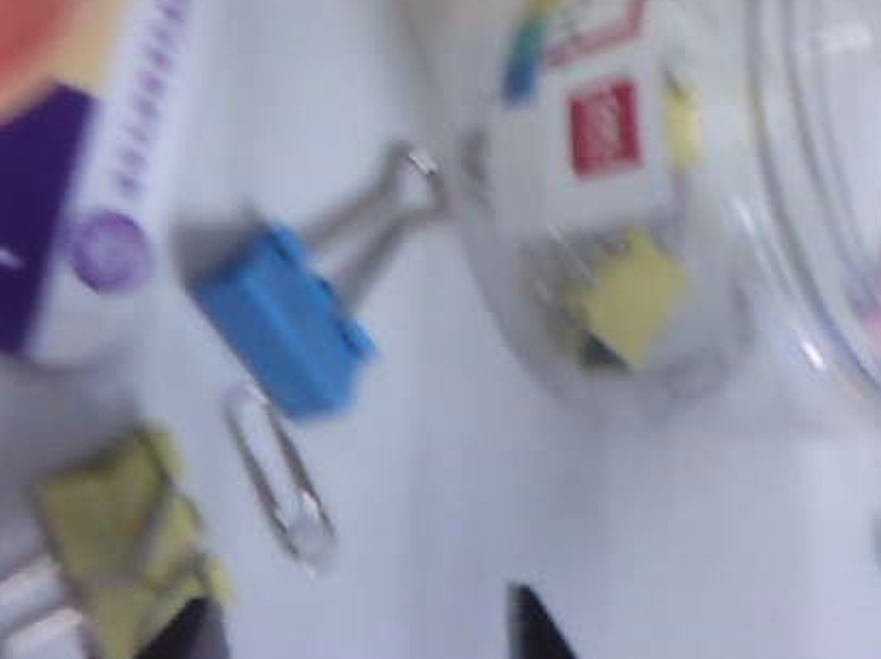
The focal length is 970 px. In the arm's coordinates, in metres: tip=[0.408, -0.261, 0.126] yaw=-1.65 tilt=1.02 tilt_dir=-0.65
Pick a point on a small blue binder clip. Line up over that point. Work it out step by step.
Small blue binder clip: at (287, 321)
Spot straight below the gripper: (165, 593)
Gap right in the image ≈ 0.008 m
Gap up in the image ≈ 0.035 m
Image right, in the arm's axes = (cos(yaw), sin(yaw)) = (cos(-1.65), sin(-1.65)) = (-0.079, -0.997)
Image up, in the arm's axes = (-sin(yaw), cos(yaw)) = (0.997, -0.079)
Move = gap right × image right + gap up × image up = 0.008 × (-0.079, -0.997) + 0.035 × (0.997, -0.079) = (0.034, -0.011) m
Target = tip + move = (0.408, -0.261) + (0.034, -0.011) = (0.442, -0.272) m
Distance to move = √(0.034² + (-0.011)²) = 0.036 m
Lined up already (within 0.02 m)? 0.036 ≥ 0.02, so no
